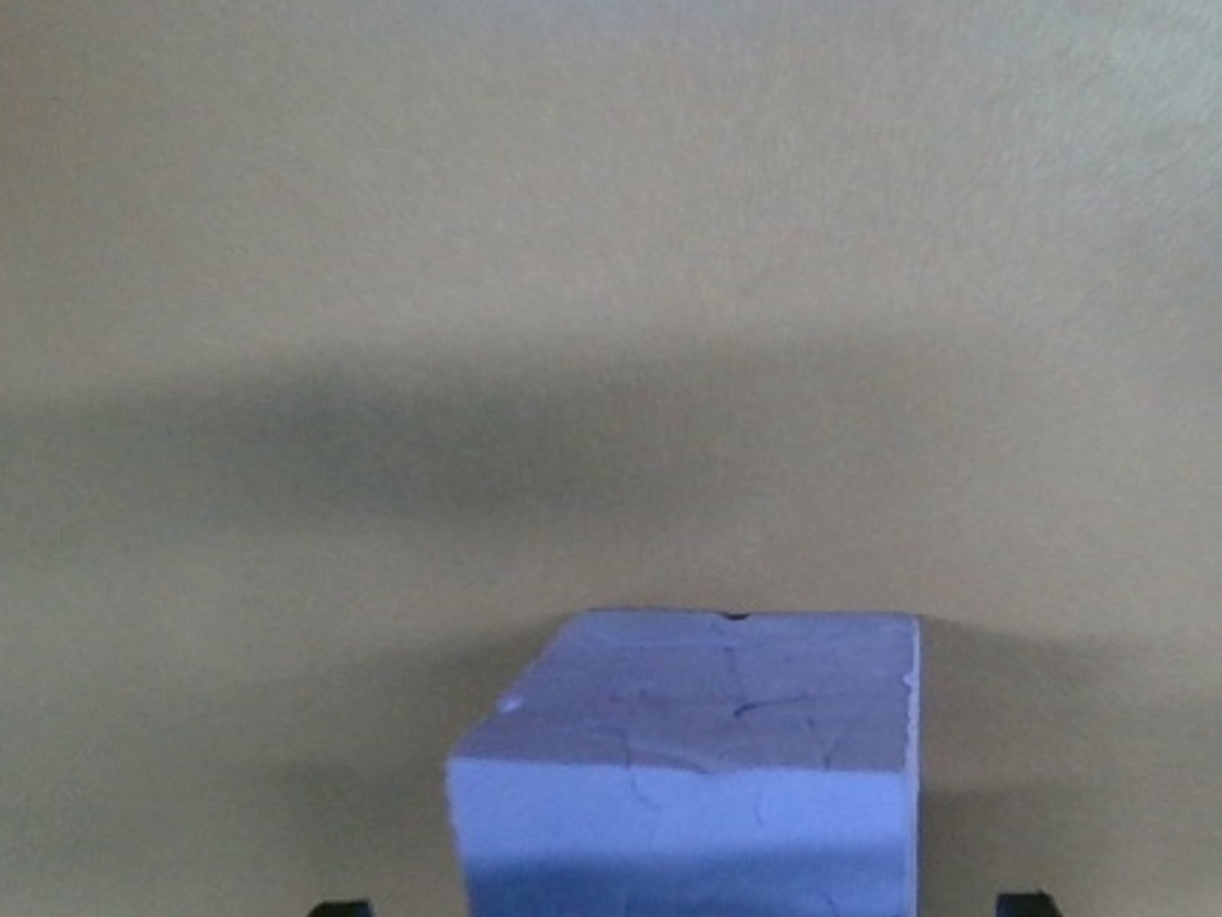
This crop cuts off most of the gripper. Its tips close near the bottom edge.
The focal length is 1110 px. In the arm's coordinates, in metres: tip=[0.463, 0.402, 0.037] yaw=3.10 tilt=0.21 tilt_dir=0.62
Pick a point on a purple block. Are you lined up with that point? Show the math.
Purple block: at (695, 898)
Where the gripper would land: (690, 915)
Error right in the picture ≈ 0.005 m
Error up in the picture ≈ 0.017 m
Picture right, in the arm's axes = (cos(yaw), sin(yaw)) = (cos(3.10), sin(3.10)) = (-0.999, 0.042)
Picture up, in the arm's axes = (-sin(yaw), cos(yaw)) = (-0.042, -0.999)
Move = error right * picture right + error up * picture up = 0.005 * (-0.999, 0.042) + 0.017 * (-0.042, -0.999) = (-0.006, -0.017) m
Goal = tip + move = (0.463, 0.402) + (-0.006, -0.017) = (0.457, 0.385) m
Distance to move = sqrt((-0.006)^2 + (-0.017)^2) = 0.018 m
Lined up (within 0.02 m)? 0.018 < 0.02, so yes
